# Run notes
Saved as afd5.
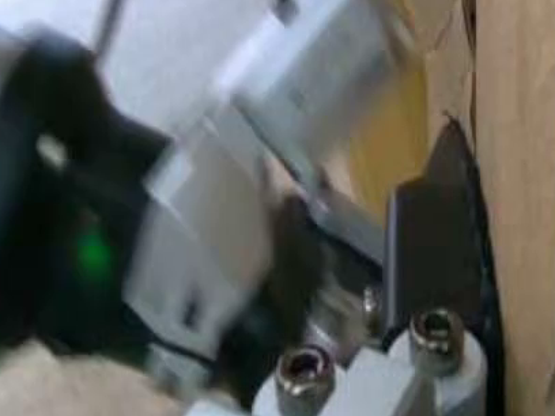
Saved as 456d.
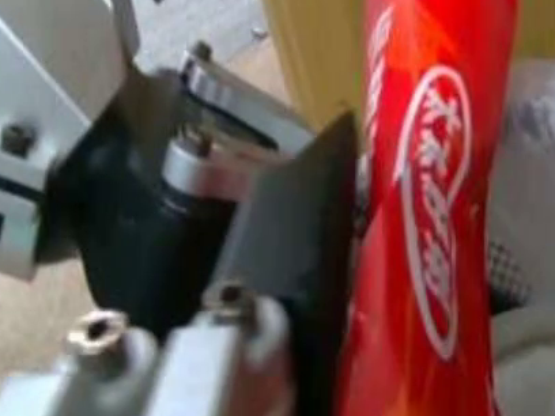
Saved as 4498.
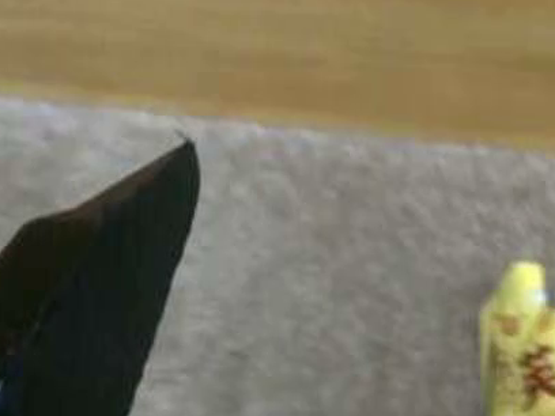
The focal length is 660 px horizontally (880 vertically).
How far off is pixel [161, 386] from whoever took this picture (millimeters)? 370
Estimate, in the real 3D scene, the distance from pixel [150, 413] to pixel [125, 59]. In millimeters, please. 154
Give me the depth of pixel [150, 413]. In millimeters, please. 365
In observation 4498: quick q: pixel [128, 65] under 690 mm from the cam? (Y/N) Y
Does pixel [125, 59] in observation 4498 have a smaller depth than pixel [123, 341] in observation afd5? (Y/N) N
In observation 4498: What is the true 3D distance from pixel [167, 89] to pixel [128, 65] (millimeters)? 24
